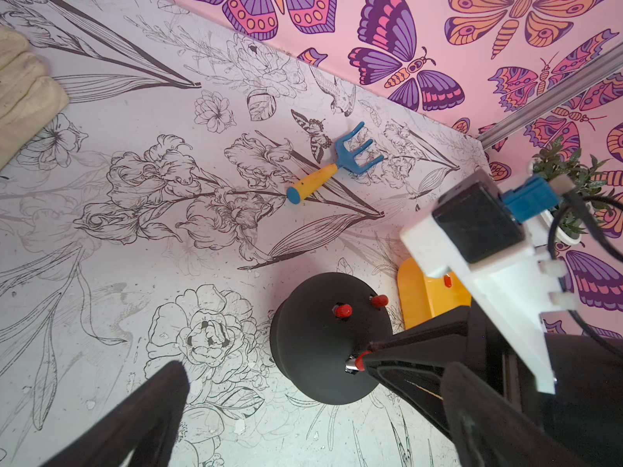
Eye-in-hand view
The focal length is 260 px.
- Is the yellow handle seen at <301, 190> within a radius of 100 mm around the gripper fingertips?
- nope
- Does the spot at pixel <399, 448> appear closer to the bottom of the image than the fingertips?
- yep
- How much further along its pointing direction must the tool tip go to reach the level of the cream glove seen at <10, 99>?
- around 208 mm
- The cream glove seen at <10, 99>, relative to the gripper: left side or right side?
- left
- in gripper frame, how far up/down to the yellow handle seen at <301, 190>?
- 31 mm down
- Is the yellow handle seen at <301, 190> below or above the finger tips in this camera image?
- above
